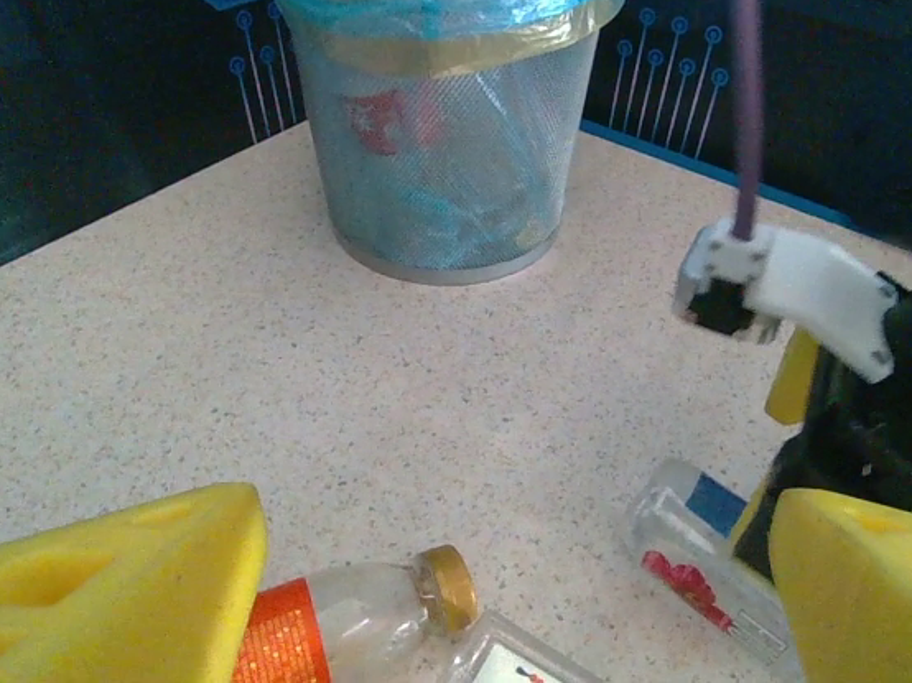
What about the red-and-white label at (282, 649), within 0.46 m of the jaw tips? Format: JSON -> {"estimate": true}
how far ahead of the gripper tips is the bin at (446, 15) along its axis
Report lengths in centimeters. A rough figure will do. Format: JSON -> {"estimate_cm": 32}
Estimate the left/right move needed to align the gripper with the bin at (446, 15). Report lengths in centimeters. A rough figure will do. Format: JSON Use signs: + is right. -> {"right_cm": -4}
